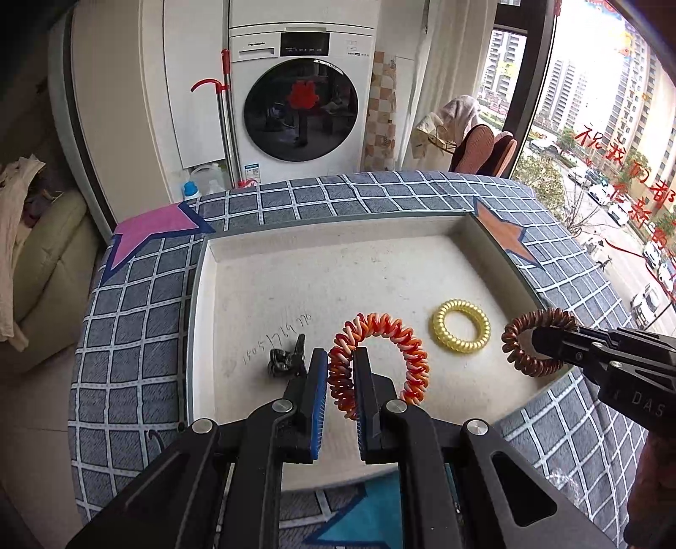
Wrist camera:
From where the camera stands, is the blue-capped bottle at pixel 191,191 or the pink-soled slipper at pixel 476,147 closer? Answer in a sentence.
Of the blue-capped bottle at pixel 191,191 and the pink-soled slipper at pixel 476,147, nearest the camera position is the pink-soled slipper.
